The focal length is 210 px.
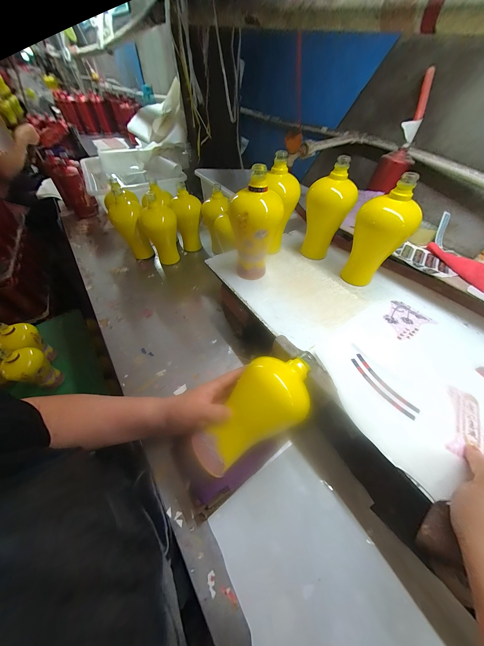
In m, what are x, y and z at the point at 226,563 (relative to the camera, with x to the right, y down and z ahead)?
(-0.022, 0.336, 0.291)

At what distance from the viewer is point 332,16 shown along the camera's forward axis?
33.7cm

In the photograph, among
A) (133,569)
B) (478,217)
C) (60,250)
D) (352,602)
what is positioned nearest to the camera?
(133,569)

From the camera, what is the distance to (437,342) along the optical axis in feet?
1.270

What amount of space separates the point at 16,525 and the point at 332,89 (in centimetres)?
117.6

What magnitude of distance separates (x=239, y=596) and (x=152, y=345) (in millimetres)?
446

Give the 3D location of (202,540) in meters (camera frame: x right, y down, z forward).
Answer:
(-0.058, 0.318, 0.304)

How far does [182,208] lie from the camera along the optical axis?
27.12 inches

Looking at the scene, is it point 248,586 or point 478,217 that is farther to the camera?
point 478,217

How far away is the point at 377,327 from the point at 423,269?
0.250 m

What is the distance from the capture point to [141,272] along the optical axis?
70.0cm

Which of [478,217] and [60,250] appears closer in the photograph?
[478,217]

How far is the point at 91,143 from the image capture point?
3.582 feet

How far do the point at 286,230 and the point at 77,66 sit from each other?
49.27 inches

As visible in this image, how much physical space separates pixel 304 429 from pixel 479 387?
281 mm

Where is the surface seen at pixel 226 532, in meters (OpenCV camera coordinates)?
(-0.023, 0.315, 0.313)

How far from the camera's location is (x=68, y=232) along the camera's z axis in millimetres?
812

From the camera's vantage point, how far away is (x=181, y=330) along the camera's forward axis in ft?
1.817

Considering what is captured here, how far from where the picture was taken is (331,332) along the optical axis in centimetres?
39.9

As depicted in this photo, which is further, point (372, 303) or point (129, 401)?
point (372, 303)

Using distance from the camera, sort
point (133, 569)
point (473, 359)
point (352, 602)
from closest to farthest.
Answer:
point (133, 569)
point (352, 602)
point (473, 359)

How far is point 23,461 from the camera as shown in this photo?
0.727 ft

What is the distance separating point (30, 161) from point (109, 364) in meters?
1.073
